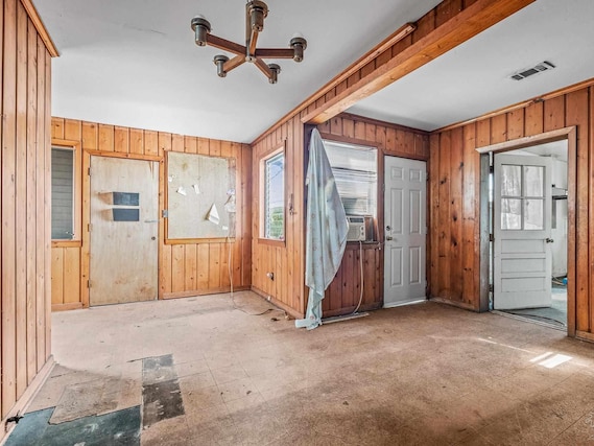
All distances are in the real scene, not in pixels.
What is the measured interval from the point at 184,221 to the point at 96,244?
1.17 meters

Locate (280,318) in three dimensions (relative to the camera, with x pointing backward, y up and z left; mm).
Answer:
(-3667, -1131, 192)

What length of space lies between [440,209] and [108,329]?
4483 mm

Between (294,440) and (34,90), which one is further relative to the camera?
(34,90)

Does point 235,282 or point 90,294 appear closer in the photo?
point 90,294

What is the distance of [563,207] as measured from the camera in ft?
19.8

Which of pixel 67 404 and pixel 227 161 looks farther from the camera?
pixel 227 161

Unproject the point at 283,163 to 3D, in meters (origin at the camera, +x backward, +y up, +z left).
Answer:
(-4.24, 0.82, 0.18)

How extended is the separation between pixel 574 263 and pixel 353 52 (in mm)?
2983

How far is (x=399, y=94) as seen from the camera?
10.5 ft

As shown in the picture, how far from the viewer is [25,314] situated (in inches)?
79.6

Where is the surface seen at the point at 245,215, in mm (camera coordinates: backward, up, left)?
(-5302, 128, 866)

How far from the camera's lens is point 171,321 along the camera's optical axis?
3643 millimetres

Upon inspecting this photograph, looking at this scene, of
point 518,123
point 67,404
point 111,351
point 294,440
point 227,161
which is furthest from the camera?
point 227,161

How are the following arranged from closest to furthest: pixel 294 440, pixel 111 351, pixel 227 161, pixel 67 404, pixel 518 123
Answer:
pixel 294 440 → pixel 67 404 → pixel 111 351 → pixel 518 123 → pixel 227 161

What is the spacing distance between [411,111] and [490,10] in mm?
2148

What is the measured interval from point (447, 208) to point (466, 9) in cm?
309

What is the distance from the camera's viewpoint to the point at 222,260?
16.8ft

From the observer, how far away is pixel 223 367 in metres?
2.44

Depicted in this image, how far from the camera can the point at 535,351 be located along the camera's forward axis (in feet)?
8.60

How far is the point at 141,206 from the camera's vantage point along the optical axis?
181 inches

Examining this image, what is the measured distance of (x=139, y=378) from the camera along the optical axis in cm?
229

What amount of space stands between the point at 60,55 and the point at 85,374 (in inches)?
98.9
